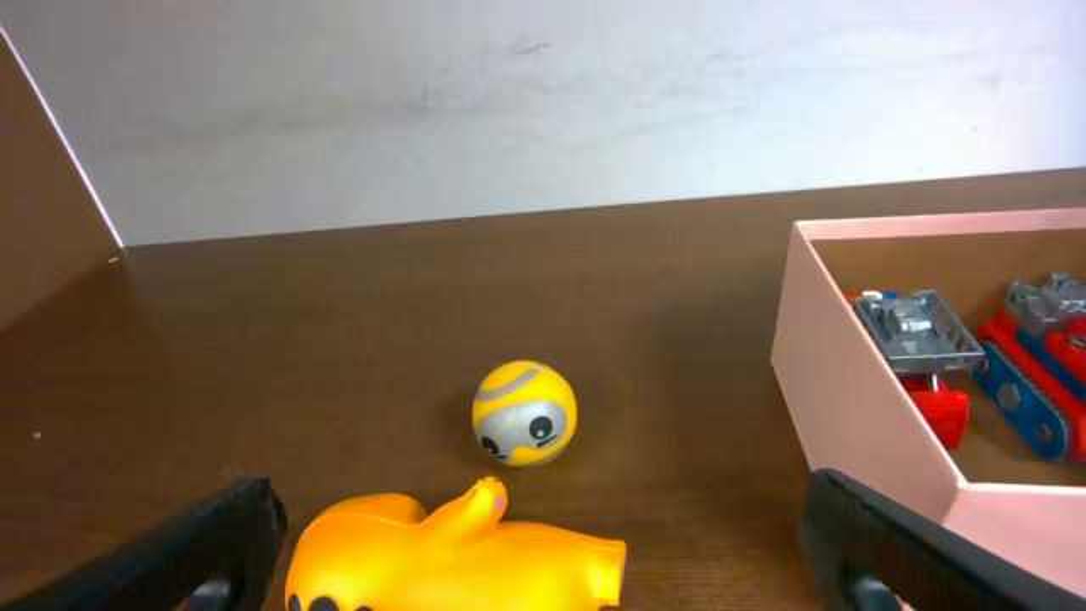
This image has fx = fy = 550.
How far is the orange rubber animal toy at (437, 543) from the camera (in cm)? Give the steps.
Real span: about 12.9 cm
Endpoints: (299, 543), (623, 543)
Apparent span = 623 - 299 = 324 px
Depth = focal length * real span / apparent span = 550 * 12.9 / 324 = 21.9 cm
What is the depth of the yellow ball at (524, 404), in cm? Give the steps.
Real span: about 5.8 cm
Endpoints: (524, 360), (524, 465)
Apparent span = 465 - 360 = 105 px
Depth = focal length * real span / apparent span = 550 * 5.8 / 105 = 30.4 cm
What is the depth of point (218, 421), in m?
0.385
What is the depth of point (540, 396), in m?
0.298
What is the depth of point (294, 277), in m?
0.556
